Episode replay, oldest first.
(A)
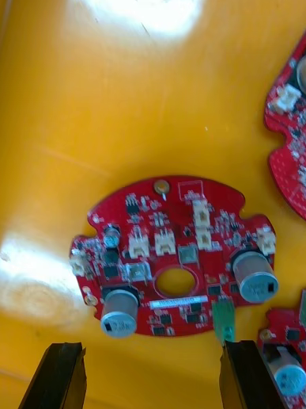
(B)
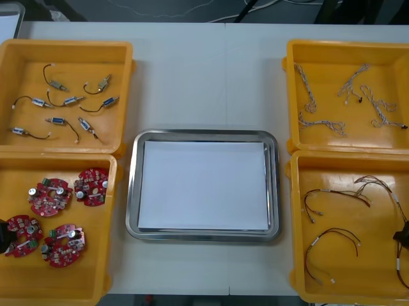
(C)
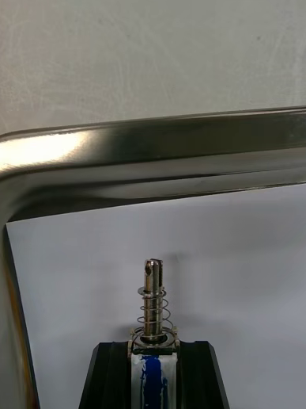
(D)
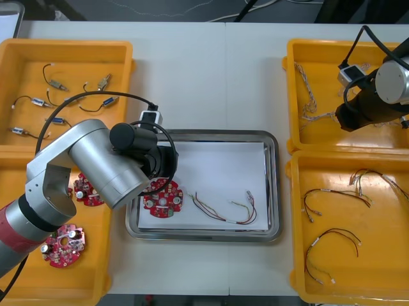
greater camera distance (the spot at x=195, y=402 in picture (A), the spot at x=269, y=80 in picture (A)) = spot at x=195, y=402 in picture (A)
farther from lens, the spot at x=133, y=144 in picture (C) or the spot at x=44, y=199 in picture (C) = spot at x=44, y=199 in picture (C)
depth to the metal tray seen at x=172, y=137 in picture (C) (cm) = 8
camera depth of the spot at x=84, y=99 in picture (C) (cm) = 11
